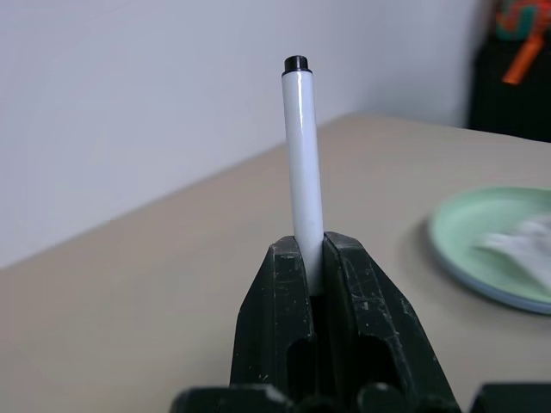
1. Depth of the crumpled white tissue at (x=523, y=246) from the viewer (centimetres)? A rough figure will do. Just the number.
35
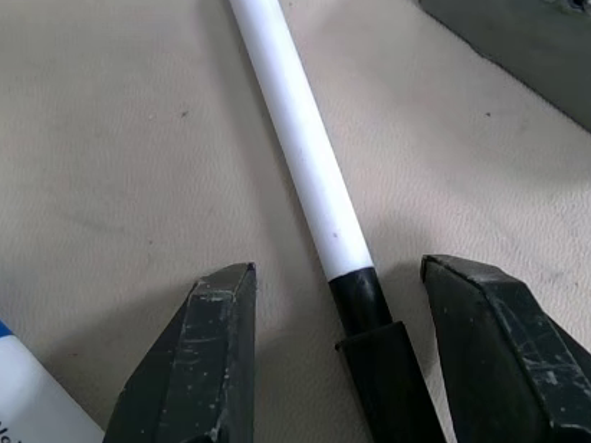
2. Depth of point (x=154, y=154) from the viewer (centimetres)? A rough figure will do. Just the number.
12
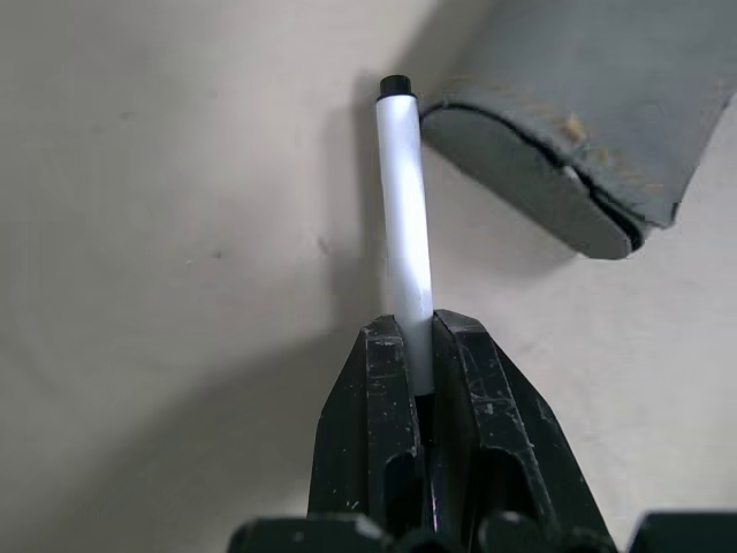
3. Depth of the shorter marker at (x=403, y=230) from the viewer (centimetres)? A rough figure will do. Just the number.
10
